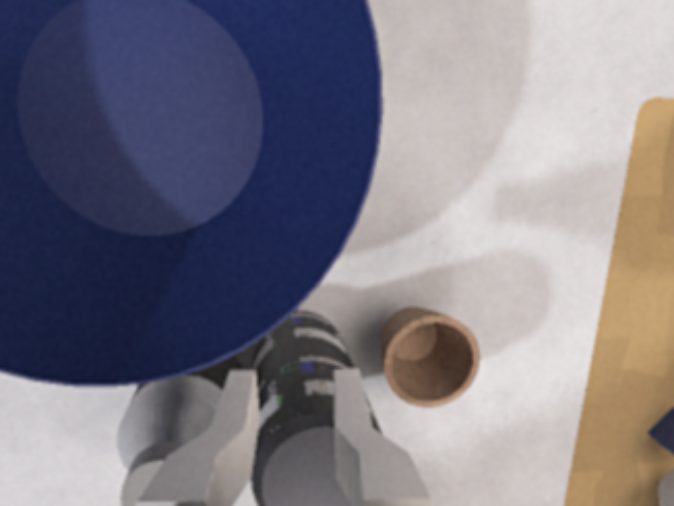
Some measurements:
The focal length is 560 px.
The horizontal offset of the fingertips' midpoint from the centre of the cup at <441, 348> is 8.7 centimetres.
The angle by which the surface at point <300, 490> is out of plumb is 90°.
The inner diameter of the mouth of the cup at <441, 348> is 4.5 centimetres.
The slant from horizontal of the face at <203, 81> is 0°.
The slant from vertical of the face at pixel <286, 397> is 0°.
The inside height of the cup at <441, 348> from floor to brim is 4.1 centimetres.
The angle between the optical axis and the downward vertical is 13°.
